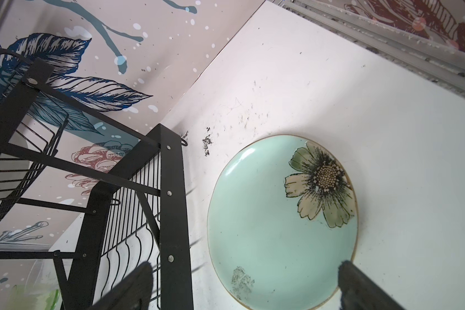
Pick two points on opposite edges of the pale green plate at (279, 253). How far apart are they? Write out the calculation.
Actual size ≈ 18.9 cm
Opposite edges: (207, 225), (357, 225)
Size in pixels = 357 - 207 = 150 px
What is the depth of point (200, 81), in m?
0.494
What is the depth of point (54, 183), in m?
0.606
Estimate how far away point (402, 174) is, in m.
0.184
